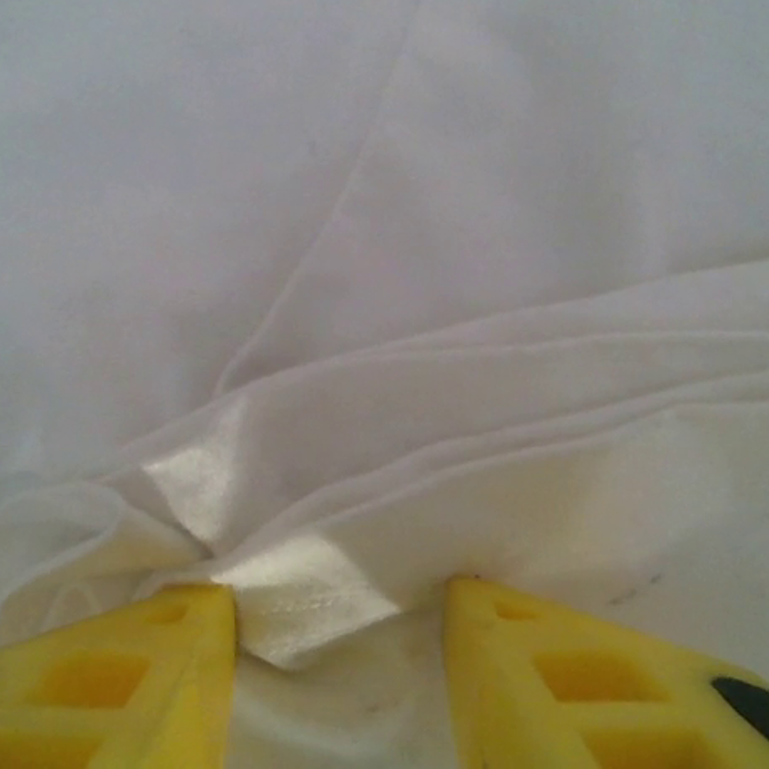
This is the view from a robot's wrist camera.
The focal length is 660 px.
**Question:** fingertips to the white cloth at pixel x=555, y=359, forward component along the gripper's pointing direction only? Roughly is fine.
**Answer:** about 2 cm

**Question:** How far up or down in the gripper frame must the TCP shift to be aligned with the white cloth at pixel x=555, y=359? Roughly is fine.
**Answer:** up: 3 cm

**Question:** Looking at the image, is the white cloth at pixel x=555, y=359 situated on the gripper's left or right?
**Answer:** right

